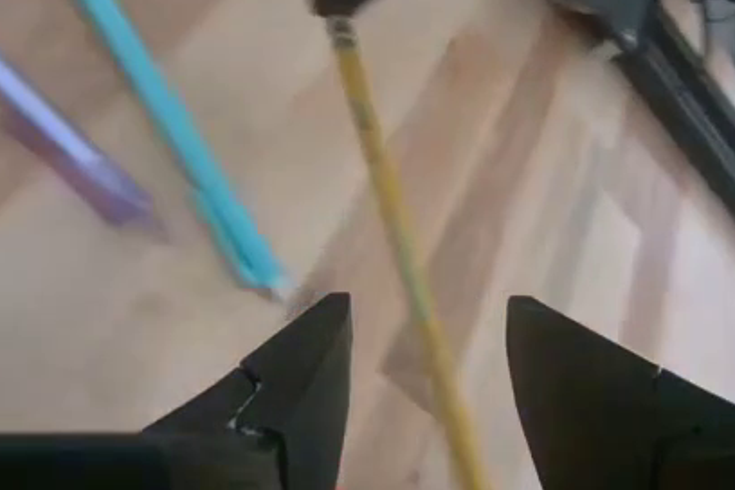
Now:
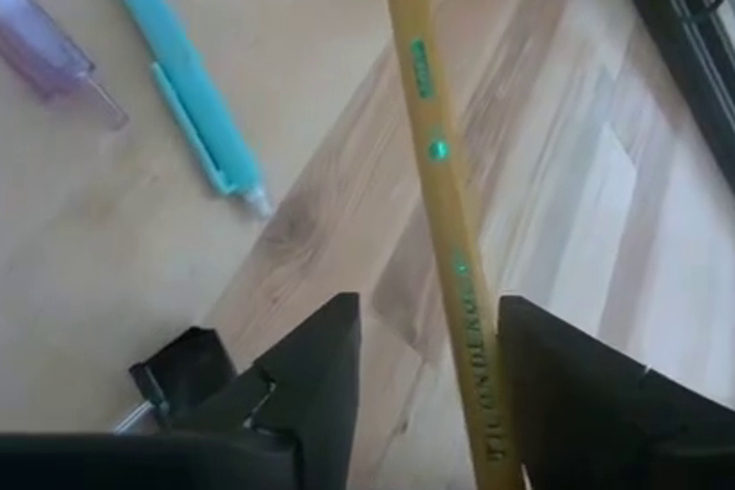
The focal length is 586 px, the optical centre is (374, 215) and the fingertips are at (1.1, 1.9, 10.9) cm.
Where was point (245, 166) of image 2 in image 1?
[270, 262]
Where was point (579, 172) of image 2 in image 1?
[577, 237]
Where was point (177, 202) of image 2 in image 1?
[214, 301]
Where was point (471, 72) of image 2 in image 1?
[464, 162]
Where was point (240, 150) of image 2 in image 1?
[265, 249]
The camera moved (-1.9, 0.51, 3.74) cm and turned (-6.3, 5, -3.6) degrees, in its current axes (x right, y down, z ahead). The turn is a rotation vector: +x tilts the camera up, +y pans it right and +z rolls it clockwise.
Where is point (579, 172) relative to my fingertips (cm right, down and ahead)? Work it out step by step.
In image 1: (577, 237)
Lens distortion: small
Without the rotation = (577, 237) rotated by (6.3, -5, 3.6) degrees = (522, 184)
Disparity in x = 522 - 579 = -57 px
Pixels from centre = 522 - 374 = 148 px
Depth = (focal length * move right - pixels from centre * move ahead) / disparity = (586 * (-1.9) - 148 * 3.74) / (-57) = (-1113.4 - 553.52) / (-57) = -1666.92 / (-57) = 29.2 cm
Right of the camera = (x - centre x) * depth / focal length = (579 - 374) * 29.2 / 586 = 10.2 cm
Down from the camera = (y - centre y) * depth / focal length = (172 - 215) * 29.2 / 586 = -2.1 cm
Offset = (right, down, depth) - fingertips = (10.2, -2.1, 29.2) - (1.1, 1.9, 10.9) = (9.1, -4.0, 18.3) cm
Between the fingers? no
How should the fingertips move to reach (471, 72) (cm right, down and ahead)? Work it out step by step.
In image 1: (464, 162)
Lens distortion: small
Without the rotation = (464, 162) rotated by (6.3, -5, 3.6) degrees = (418, 101)
Disparity in x = 418 - 471 = -53 px
Pixels from centre = 418 - 374 = 44 px
Depth = (focal length * move right - pixels from centre * move ahead) / disparity = (586 * (-1.9) - 44 * 3.74) / (-53) = (-1113.4 - 164.56) / (-53) = -1277.96 / (-53) = 24.1 cm
Right of the camera = (x - centre x) * depth / focal length = (471 - 374) * 24.1 / 586 = 4.0 cm
Down from the camera = (y - centre y) * depth / focal length = (72 - 215) * 24.1 / 586 = -5.9 cm
Offset = (right, down, depth) - fingertips = (4.0, -5.9, 24.1) - (1.1, 1.9, 10.9) = (2.9, -7.8, 13.2) cm
Between the fingers? no
